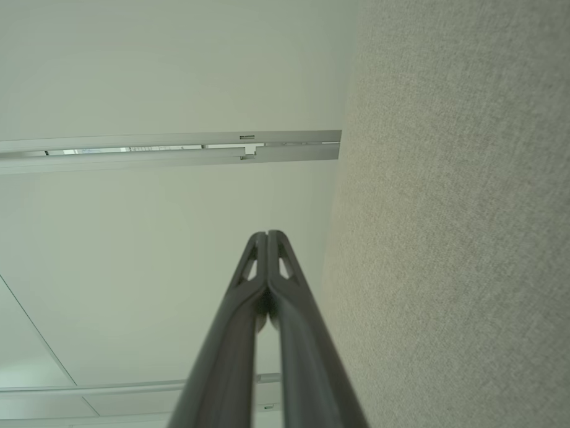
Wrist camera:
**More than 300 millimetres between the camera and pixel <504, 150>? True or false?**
False

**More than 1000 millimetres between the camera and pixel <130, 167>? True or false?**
False

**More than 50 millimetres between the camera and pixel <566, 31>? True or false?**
True

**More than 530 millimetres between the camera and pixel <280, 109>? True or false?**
True

